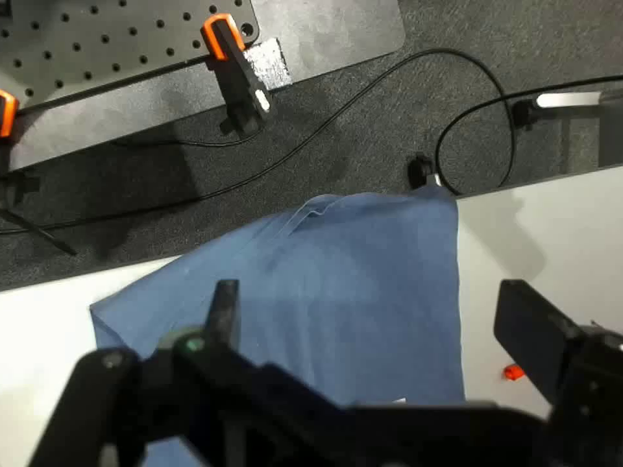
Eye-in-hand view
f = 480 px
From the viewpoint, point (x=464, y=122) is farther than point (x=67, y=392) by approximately 1376 millimetres.
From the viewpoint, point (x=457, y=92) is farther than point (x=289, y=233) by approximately 940 millimetres.
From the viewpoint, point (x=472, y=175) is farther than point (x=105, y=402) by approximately 1415 millimetres.
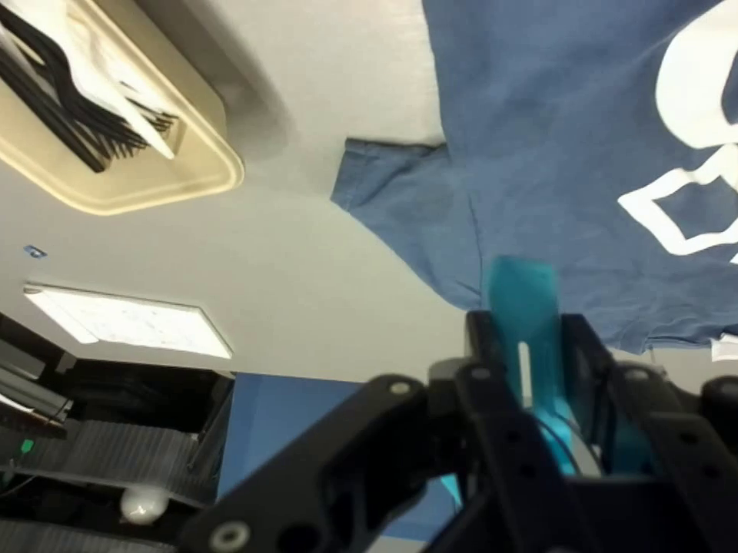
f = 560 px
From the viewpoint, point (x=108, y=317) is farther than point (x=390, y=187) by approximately 324 millimetres.
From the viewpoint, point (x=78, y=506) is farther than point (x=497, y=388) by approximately 1771 millimetres.
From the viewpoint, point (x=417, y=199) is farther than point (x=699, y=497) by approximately 297 millimetres.
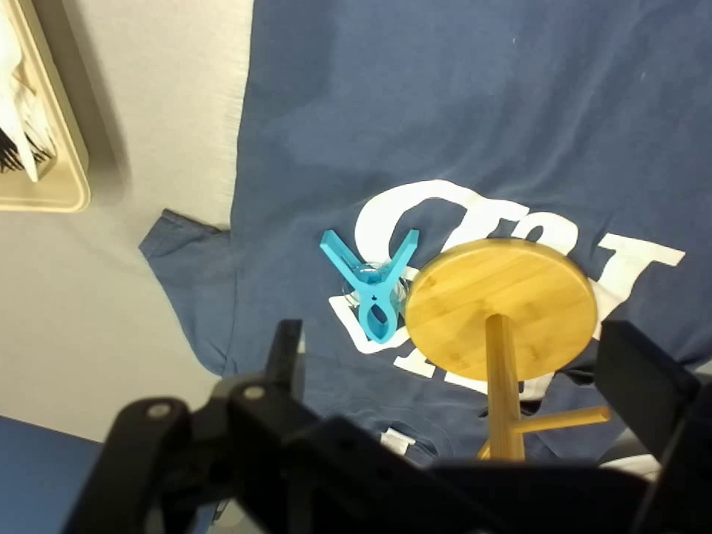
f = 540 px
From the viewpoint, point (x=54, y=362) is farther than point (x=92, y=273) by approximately 111 millimetres.
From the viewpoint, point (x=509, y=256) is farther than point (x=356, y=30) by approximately 79 millimetres.
